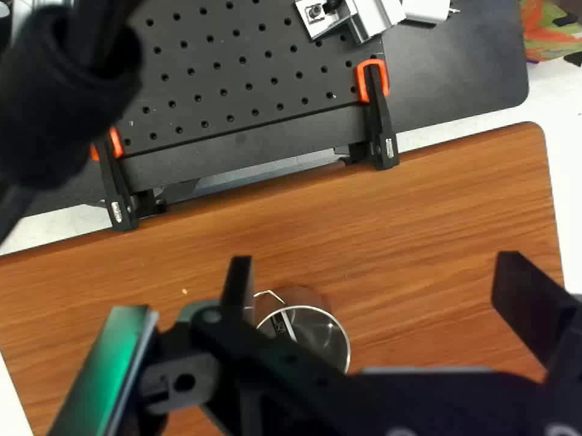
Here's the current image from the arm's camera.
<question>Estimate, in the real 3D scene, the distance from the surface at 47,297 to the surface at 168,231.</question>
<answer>13.4 centimeters.</answer>
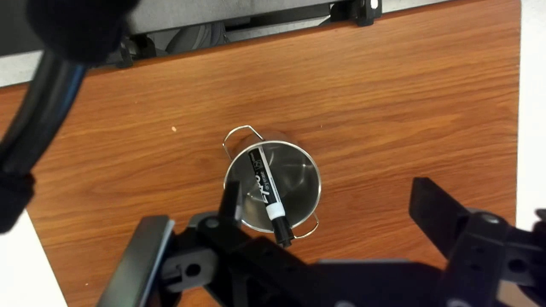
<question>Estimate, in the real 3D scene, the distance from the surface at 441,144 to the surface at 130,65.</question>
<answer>36.9 centimeters.</answer>
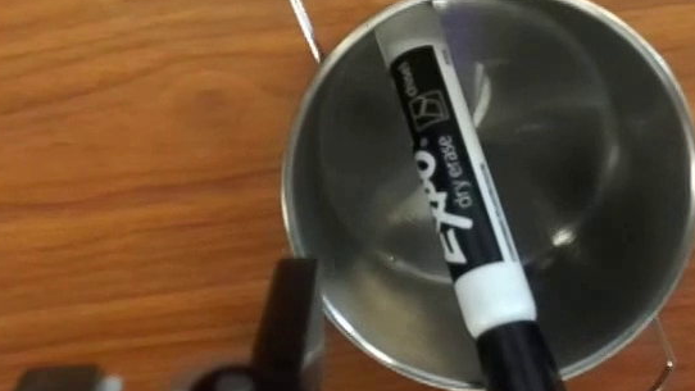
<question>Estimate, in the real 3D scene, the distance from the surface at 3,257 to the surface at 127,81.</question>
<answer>6.5 centimeters.</answer>
